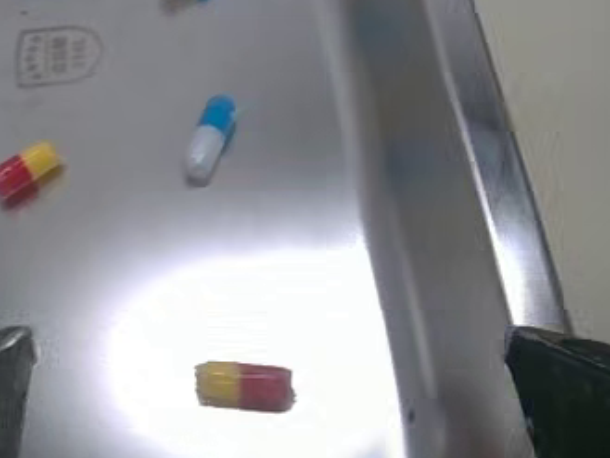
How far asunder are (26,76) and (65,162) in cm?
3.0

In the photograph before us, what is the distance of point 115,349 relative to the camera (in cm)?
15.6

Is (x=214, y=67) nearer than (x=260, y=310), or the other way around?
(x=260, y=310)

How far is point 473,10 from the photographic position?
0.568 ft

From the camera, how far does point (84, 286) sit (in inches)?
6.41

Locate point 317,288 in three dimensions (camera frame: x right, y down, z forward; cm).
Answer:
(0.3, 1.3, 16.5)

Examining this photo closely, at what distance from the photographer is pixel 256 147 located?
182mm

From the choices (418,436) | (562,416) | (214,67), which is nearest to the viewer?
(562,416)

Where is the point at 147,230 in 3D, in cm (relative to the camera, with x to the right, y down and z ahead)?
(-3.7, 0.0, 17.0)

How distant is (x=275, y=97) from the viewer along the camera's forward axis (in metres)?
0.19

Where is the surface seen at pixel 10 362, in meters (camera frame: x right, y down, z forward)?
(-0.036, 0.016, 0.086)

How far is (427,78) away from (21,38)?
110 millimetres

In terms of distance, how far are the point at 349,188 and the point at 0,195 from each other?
83 mm

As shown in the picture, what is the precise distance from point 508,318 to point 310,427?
0.04 metres

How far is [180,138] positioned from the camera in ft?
0.60

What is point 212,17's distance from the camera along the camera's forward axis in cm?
20.1

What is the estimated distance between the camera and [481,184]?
0.15 meters

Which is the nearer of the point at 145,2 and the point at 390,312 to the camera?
the point at 390,312

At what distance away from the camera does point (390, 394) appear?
154mm

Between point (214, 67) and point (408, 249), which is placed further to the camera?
point (214, 67)

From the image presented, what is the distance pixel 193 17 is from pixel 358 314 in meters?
0.10

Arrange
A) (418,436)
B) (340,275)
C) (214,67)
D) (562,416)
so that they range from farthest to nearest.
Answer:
(214,67) → (340,275) → (418,436) → (562,416)

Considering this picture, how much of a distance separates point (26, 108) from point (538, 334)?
0.14m
